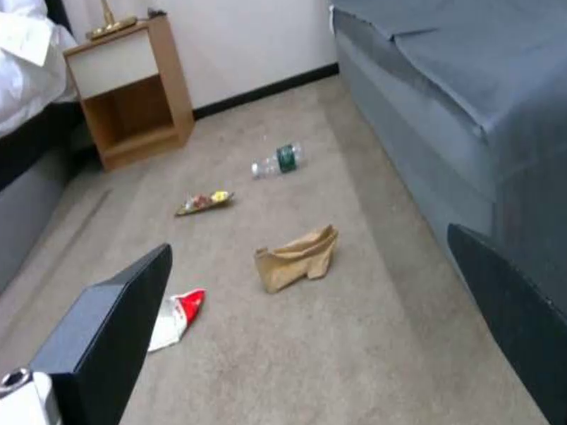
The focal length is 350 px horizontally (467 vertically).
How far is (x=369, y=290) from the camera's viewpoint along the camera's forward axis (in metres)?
0.688

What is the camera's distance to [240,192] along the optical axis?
3.771 ft

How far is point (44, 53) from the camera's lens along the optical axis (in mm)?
1233

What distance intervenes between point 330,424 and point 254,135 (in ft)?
3.675

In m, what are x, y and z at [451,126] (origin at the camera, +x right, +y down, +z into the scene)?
(0.247, -0.095, 0.509)

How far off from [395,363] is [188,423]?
13.54 inches

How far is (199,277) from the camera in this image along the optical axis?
0.866 m

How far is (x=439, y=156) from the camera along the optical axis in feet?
1.877

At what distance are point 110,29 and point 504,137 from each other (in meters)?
1.571

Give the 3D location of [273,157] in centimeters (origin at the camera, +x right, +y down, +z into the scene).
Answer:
(-3.3, -14.0, 117.8)

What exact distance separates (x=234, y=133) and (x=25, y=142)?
0.804 m

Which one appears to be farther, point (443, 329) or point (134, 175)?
point (134, 175)

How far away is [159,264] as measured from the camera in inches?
4.41

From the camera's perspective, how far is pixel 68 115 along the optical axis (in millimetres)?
1588

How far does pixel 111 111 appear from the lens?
176.5cm

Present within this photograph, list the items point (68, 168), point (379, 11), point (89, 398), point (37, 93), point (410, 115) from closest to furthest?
point (89, 398) → point (410, 115) → point (379, 11) → point (37, 93) → point (68, 168)

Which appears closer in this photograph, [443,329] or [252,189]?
[443,329]

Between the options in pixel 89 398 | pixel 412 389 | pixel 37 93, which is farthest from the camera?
pixel 37 93

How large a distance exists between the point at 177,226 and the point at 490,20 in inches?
35.32

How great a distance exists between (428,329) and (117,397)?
23.15 inches

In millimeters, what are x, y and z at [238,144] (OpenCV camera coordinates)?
(-193, -216, 1473)

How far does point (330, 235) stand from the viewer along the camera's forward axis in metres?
0.769

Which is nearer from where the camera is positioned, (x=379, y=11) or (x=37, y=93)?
(x=379, y=11)
